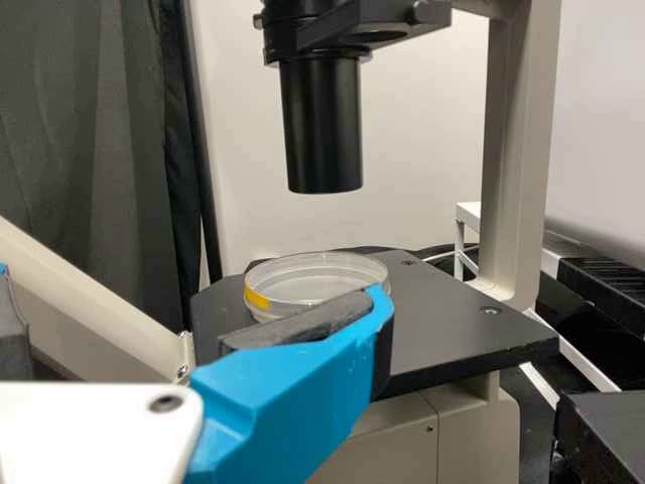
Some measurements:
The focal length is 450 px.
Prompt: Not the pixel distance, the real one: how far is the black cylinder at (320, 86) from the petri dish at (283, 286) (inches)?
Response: Around 4.8 in

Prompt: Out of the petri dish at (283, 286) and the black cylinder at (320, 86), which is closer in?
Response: The black cylinder

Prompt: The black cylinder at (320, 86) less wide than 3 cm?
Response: No

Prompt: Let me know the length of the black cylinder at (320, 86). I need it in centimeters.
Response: Around 7.0 cm

